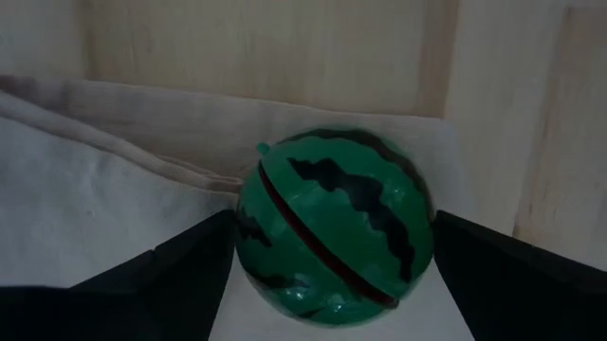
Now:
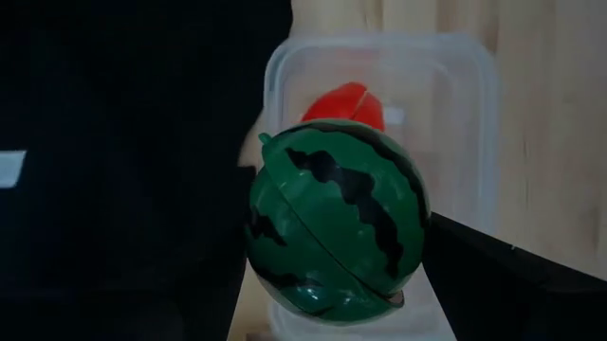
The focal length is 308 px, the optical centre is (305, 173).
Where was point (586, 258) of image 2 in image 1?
out of view
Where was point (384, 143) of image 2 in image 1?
on the gripper
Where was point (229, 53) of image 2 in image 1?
out of view
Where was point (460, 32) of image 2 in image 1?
out of view
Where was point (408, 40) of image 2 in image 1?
out of view
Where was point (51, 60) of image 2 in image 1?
out of view
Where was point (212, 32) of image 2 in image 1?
out of view
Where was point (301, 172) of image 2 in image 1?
moved
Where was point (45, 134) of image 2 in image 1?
out of view
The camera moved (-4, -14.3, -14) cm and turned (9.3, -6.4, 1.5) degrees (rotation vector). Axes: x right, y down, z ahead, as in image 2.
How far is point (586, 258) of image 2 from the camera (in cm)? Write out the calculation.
In image 1: out of view, so can't triangulate
Estimated depth ≈ 26.5 cm
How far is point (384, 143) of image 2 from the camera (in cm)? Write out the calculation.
In image 1: it moves with the camera, so can't triangulate
Estimated depth ≈ 8.5 cm
